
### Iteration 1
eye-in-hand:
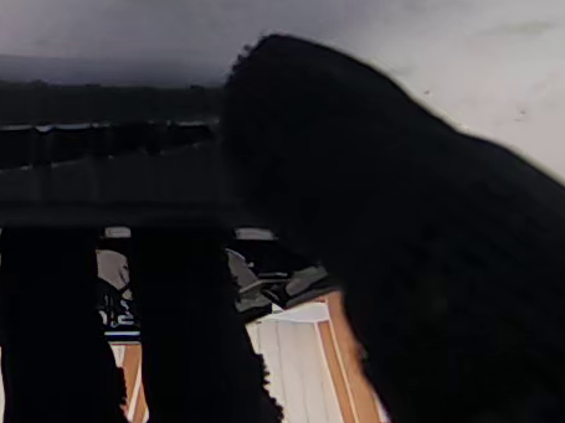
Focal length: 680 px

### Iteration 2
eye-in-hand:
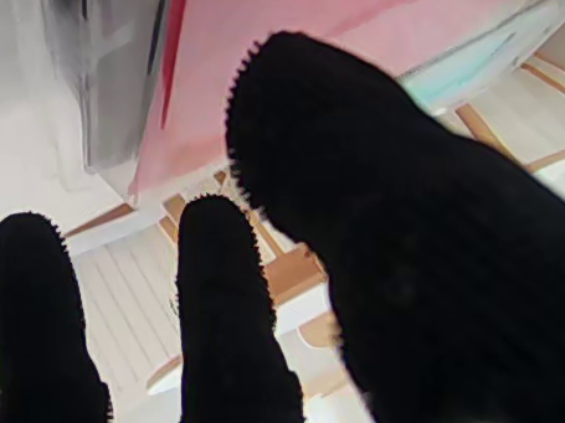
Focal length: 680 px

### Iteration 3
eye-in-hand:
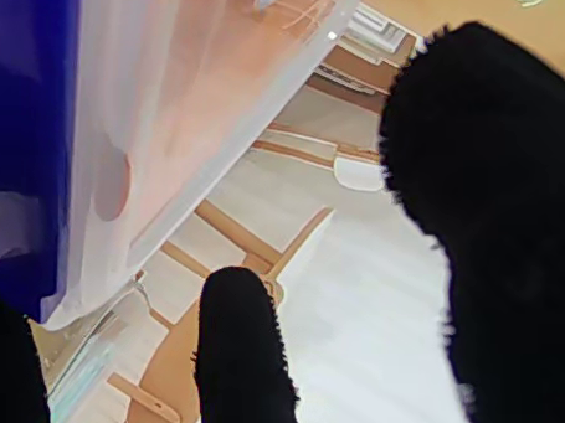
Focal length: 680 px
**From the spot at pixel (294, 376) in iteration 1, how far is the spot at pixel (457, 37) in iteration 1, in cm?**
Estimated: 36.1 centimeters.

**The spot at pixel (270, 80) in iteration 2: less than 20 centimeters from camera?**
yes

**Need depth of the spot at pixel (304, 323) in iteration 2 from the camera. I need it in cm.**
Looks like 50.7 centimeters.

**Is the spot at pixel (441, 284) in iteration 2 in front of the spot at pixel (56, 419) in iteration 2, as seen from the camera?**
yes

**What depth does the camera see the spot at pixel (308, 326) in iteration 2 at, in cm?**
Roughly 50.7 centimeters from the viewpoint.

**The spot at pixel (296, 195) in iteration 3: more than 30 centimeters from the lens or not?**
yes

